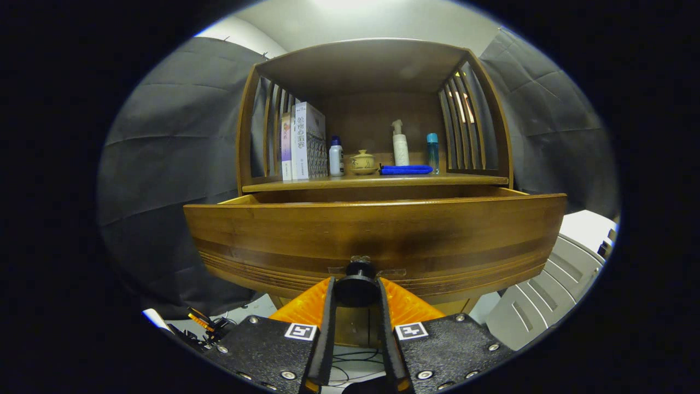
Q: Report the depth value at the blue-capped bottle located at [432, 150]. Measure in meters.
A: Roughly 0.48 meters
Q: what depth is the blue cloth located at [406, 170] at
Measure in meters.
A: Roughly 0.44 meters
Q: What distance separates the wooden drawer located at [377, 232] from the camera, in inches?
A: Roughly 6 inches
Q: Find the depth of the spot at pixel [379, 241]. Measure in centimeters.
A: Roughly 15 centimeters
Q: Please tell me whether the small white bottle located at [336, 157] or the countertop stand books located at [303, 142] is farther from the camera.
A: The small white bottle
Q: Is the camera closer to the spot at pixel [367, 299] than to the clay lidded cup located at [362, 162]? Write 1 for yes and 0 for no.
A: 1
